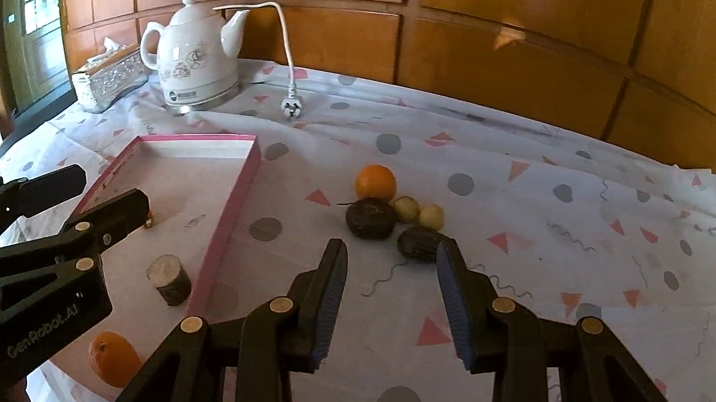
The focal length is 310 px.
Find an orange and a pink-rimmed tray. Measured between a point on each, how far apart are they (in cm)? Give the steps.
Orange: at (374, 180), depth ≈ 28.4 cm
Pink-rimmed tray: at (194, 180), depth ≈ 28.4 cm
Gap across the image ≈ 19.8 cm
Depth gap = 28.4 - 28.4 = 0.0 cm
Straight-line distance = √(gap across the image² + depth gap²) = √(19.8² + 0.0²) = 19.8 cm
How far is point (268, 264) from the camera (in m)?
0.221
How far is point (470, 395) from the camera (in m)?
0.155
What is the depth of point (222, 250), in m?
0.214
